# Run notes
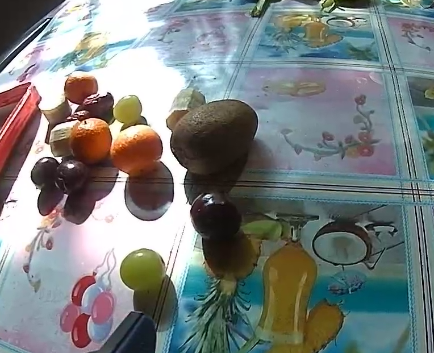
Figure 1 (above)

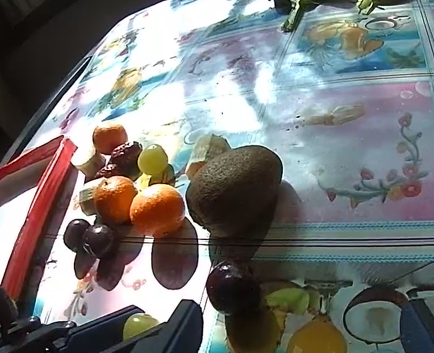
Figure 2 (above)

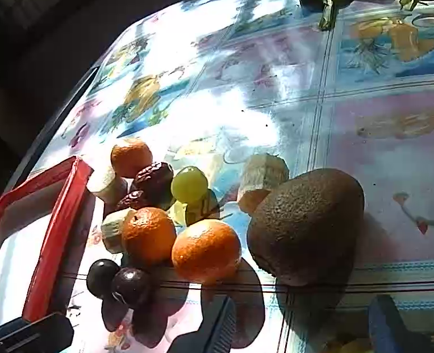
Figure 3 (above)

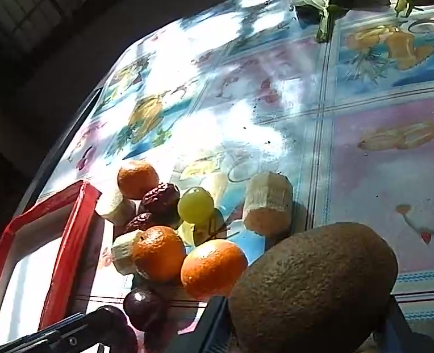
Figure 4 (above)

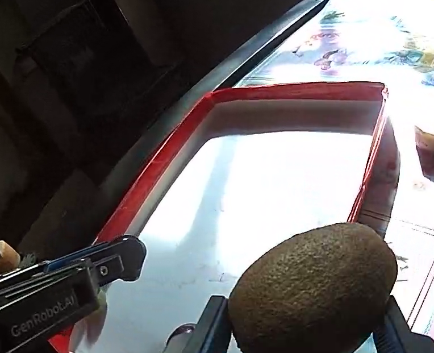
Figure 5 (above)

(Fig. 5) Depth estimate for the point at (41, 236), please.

60.9 inches

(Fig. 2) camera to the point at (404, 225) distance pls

6.4 inches

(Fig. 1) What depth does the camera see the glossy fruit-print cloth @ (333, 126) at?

9.7 inches

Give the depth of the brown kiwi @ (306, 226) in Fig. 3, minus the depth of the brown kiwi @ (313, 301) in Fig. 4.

2.1 inches

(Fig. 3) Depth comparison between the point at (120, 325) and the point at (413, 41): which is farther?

the point at (413, 41)

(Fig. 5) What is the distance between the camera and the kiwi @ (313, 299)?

3.6 inches

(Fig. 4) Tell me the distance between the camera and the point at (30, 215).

15.7 inches

